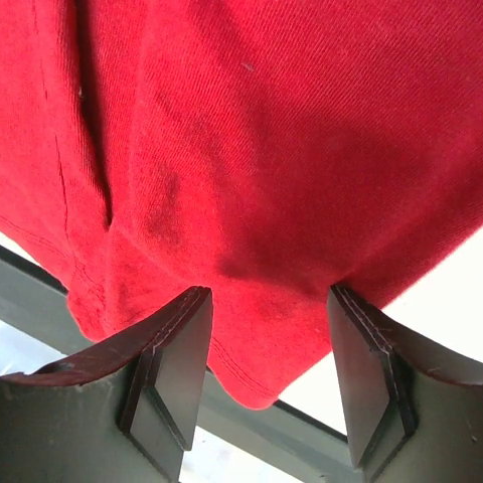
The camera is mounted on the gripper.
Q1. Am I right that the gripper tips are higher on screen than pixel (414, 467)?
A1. Yes

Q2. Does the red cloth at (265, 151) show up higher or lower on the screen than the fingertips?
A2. Higher

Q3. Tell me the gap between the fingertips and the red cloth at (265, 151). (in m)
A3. Around 0.056 meters

